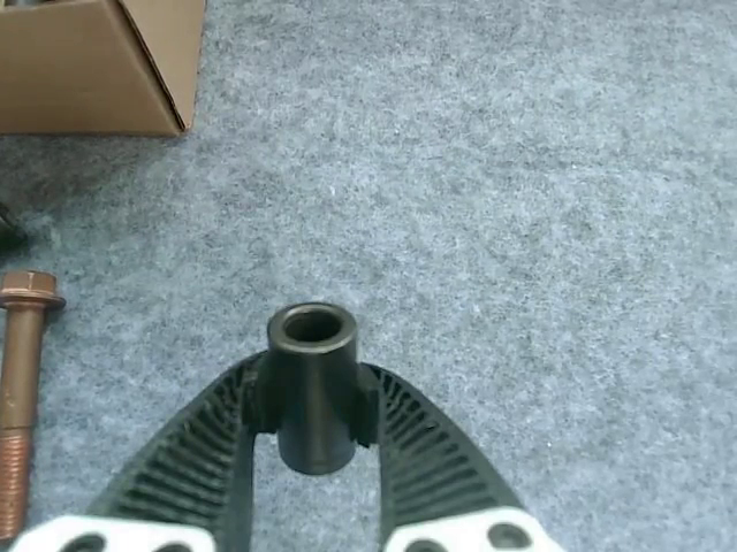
the black sleeve seen at (312, 380) maximum length	3.9 centimeters
the black sleeve seen at (312, 380) depth estimate	10.4 centimeters
the black sleeve seen at (312, 380) width (real)	2.2 centimeters
Euclidean distance the black sleeve seen at (312, 380) to the loose bolt seen at (21, 391)	9.6 centimeters
